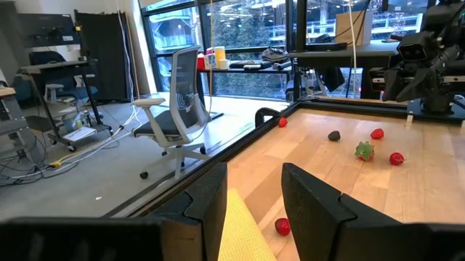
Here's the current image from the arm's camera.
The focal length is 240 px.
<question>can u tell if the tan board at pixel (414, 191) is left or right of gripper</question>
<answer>right</answer>
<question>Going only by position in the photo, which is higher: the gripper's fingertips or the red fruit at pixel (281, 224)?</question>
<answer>the gripper's fingertips</answer>
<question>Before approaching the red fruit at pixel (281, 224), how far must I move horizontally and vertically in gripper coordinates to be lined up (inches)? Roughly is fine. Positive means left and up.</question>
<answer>(-2, -7)</answer>
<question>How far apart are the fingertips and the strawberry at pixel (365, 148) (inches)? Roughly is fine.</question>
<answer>17</answer>
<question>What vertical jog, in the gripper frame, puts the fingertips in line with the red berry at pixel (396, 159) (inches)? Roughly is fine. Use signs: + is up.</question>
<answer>-6</answer>
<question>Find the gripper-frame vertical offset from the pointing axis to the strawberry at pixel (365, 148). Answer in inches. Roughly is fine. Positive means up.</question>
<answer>-5</answer>
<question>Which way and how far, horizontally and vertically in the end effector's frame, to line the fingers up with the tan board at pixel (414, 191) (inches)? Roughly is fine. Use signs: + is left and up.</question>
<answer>(-11, -6)</answer>
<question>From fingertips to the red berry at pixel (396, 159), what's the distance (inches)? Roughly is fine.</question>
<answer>17</answer>
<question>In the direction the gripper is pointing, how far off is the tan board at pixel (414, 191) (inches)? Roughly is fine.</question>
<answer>9</answer>
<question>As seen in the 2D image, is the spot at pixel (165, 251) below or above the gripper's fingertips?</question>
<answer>below</answer>
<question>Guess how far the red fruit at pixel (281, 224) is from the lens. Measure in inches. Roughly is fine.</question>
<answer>12</answer>
